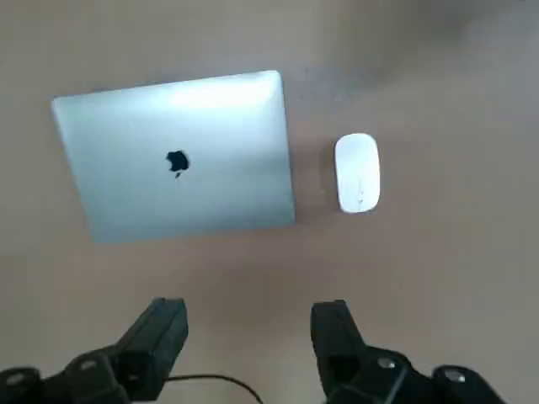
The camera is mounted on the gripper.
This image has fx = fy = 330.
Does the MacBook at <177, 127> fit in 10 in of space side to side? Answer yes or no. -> Yes
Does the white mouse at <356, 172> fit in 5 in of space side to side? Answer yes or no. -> Yes
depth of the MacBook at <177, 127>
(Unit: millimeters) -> 437
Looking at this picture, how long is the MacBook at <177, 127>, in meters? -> 0.304
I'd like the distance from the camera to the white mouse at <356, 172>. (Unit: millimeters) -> 452
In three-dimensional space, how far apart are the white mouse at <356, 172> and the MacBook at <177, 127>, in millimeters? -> 252
